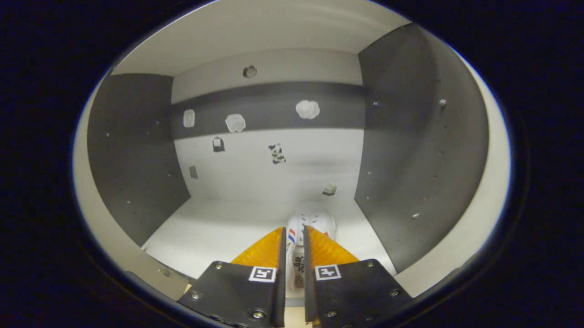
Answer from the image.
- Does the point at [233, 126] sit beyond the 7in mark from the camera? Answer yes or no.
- Yes
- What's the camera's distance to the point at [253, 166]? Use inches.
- ~13.3in
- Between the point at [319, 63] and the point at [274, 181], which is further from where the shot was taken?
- The point at [274, 181]
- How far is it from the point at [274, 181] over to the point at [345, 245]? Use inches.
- ~9.0in
